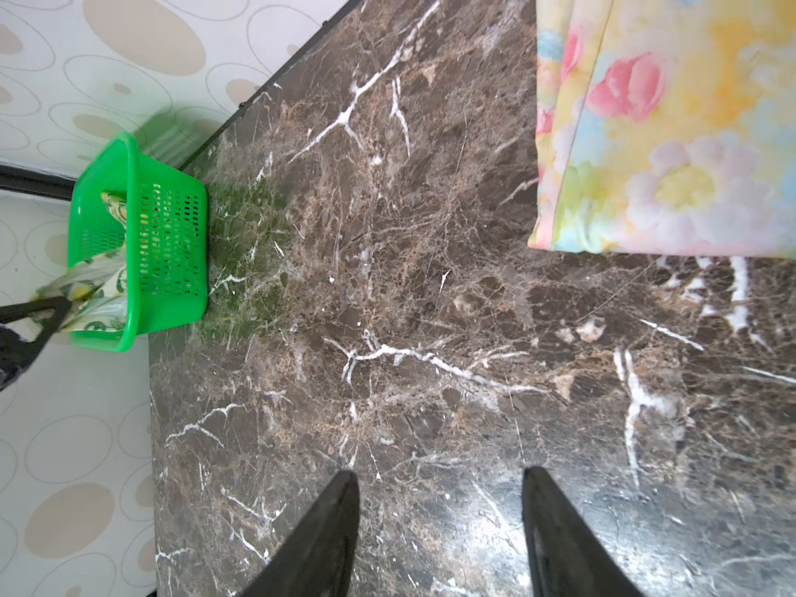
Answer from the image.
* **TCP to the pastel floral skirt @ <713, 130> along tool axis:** 0.104m
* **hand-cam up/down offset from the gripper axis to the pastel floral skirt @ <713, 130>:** Up: 0.083m
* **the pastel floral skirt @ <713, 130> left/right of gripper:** Right
